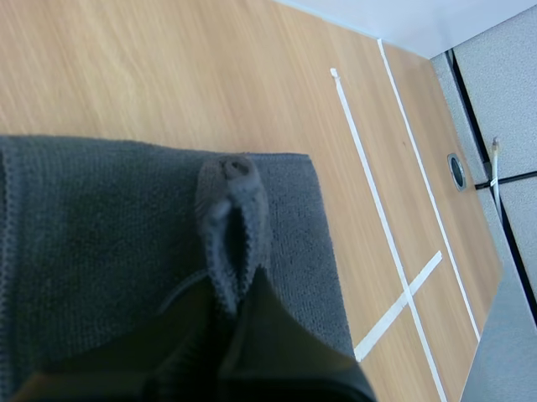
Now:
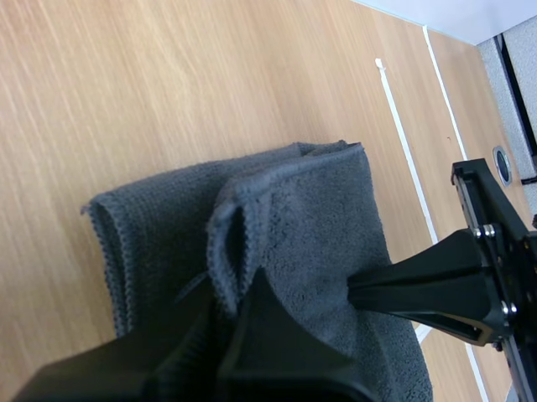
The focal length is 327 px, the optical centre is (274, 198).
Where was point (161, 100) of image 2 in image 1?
[104, 101]
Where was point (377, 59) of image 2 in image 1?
[332, 69]
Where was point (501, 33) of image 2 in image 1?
[451, 49]
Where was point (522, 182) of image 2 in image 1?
[475, 187]
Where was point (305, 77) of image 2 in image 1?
[258, 83]
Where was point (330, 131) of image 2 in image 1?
[283, 134]
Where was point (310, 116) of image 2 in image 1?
[263, 121]
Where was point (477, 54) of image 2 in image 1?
[430, 67]
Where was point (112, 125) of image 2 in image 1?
[50, 124]
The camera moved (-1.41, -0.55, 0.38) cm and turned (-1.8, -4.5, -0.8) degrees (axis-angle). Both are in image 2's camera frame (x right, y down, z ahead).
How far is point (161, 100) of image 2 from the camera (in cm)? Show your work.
Same point in image 1: (104, 101)
Lens distortion: small
Without the rotation = (104, 101) rotated by (1.8, 4.5, 0.8) degrees = (135, 91)
Parallax in x = 135 - 161 = -26 px
Pixels from centre = 135 - 274 = -139 px
Depth = (focal length * move right - pixels from centre * move ahead) / parallax = (327 * (-1.41) - (-139) * 0.38) / (-26) = (-461.07 - (-52.82)) / (-26) = -408.25 / (-26) = 15.7 cm
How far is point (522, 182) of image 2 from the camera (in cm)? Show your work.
Same point in image 1: (475, 187)
Lens distortion: small
Without the rotation = (475, 187) rotated by (1.8, 4.5, 0.8) degrees = (513, 179)
Parallax in x = 513 - 522 = -9 px, too small to triangulate
Depth: about 62.1 cm
